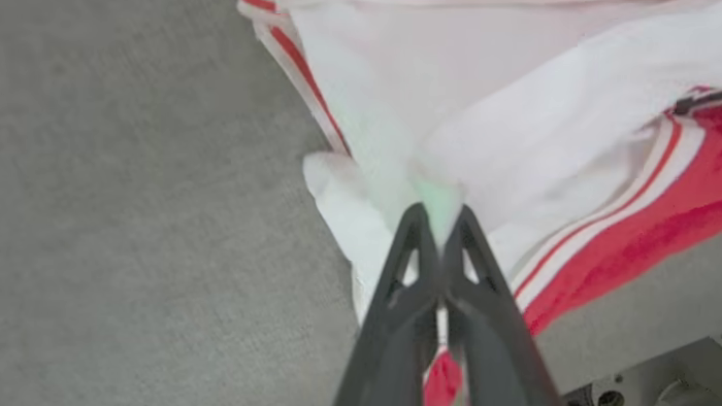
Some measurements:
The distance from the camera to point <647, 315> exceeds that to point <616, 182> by 55 mm.
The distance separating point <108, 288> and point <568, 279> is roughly 198 mm.
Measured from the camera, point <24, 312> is 244 mm away.
